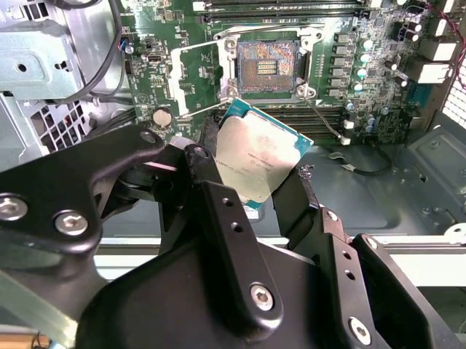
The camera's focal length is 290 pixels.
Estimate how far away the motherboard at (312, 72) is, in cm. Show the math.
True size ≈ 30.4 cm
Opposite edges: (126, 72), (451, 72)
Size in pixels = 451 - 126 = 325 px
Distance from the camera = focal length × true size / size in pixels = 290 × 30.4 / 325 = 27.1 cm
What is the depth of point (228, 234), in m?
0.075
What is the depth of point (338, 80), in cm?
28.7
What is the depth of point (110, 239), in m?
0.220
